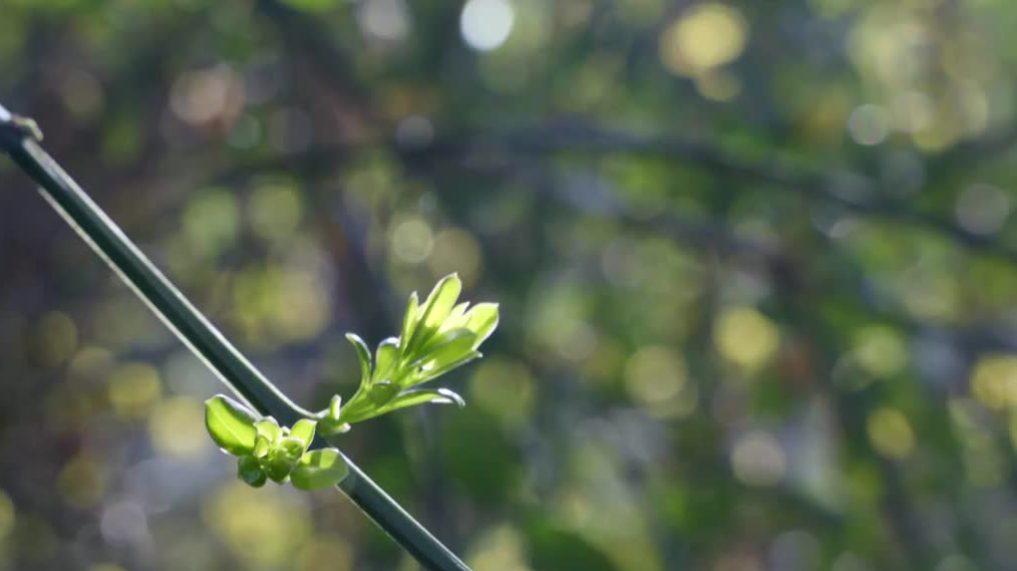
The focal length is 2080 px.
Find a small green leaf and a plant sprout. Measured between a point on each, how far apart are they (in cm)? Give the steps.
Small green leaf: pixel (434, 313), depth ≈ 18.6 cm
Plant sprout: pixel (375, 395), depth ≈ 18.4 cm
Gap across the image ≈ 0.9 cm
Depth gap = 18.6 - 18.4 = 0.2 cm
Straight-line distance = √(gap across the image² + depth gap²) = √(0.9² + 0.2²) = 0.9 cm
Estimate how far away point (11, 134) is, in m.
0.194
